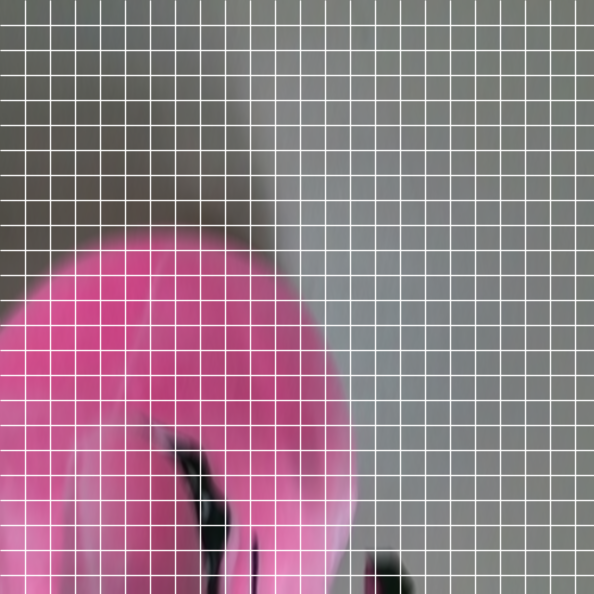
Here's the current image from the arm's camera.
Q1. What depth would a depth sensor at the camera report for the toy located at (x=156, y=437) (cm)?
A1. 16

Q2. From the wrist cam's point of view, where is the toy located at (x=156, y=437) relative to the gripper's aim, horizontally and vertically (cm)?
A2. 1 left, 4 up

